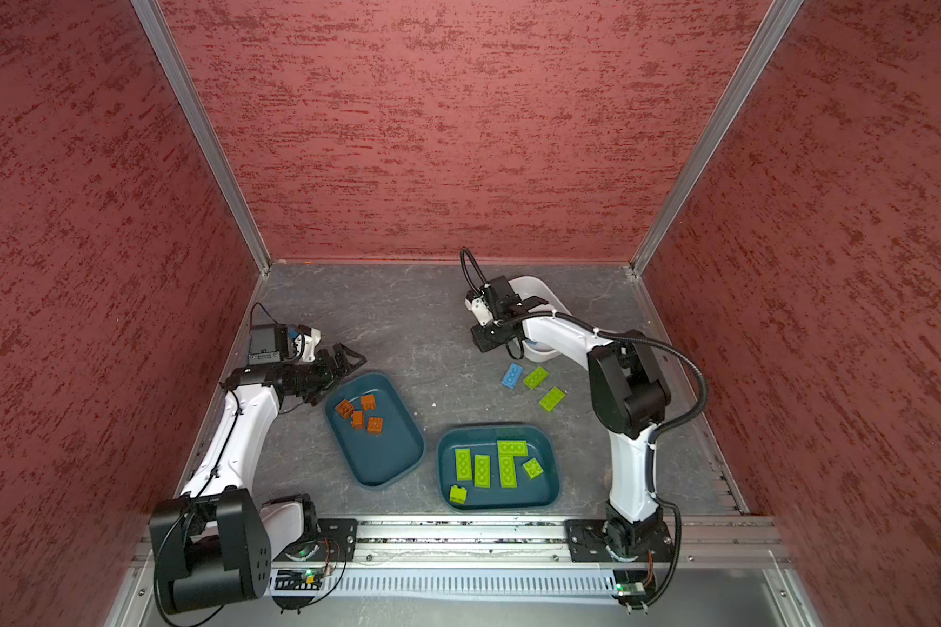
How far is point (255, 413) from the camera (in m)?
0.527
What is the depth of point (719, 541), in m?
0.768
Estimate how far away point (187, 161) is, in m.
0.897
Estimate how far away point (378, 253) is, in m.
1.268
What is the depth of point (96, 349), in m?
0.649
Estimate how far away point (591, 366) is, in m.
0.567
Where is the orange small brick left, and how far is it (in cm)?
(346, 409), 90.4 cm
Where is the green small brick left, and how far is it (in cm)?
(457, 494), 78.8 cm
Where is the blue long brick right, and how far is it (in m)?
(514, 371), 1.002 m
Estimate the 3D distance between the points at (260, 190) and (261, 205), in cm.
5.2
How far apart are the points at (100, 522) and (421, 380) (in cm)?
64.4
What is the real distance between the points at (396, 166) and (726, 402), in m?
0.979
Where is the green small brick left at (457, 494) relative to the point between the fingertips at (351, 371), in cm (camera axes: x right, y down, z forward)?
22.4, 23.8, -4.9
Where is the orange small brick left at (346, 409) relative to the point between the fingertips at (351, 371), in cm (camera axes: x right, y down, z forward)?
-2.6, 10.1, 6.7
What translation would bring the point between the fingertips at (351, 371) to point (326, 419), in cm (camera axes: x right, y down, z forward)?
-5.9, 10.8, 1.6
